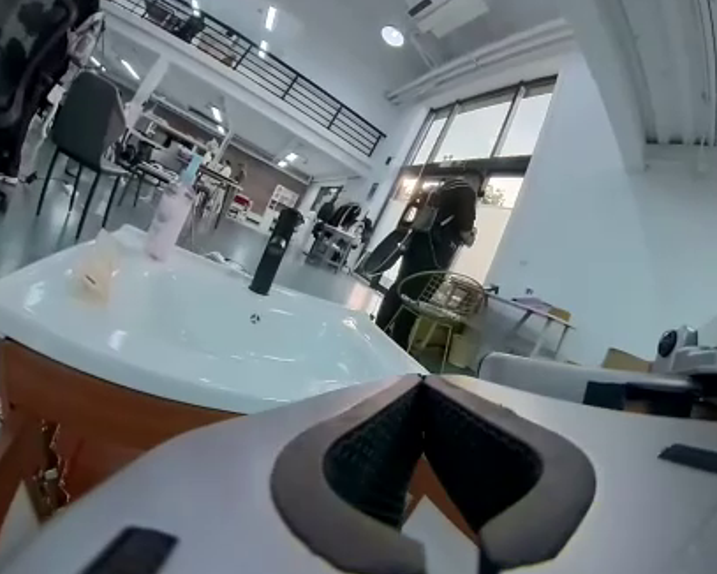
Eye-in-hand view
- Estimate the distance that separates the surface at (362, 326) and the surface at (302, 268).
- Just about 3.34 metres.
- Please tell me the depth of the sink at (189, 316) as seen from the camera.
- Somewhere near 0.44 metres.
- At what distance from the camera does the surface at (622, 136) appear?
- The camera is 1.20 metres from the surface at (622, 136).
- Of the surface at (302, 268) and the surface at (428, 113), which sits deeper in the scene?
- My answer is the surface at (428, 113).
- Depth reading at the surface at (354, 212)?
- Around 5.38 metres.
- Estimate how far from the lens the surface at (619, 400) is.
- Roughly 0.07 metres from the viewpoint.
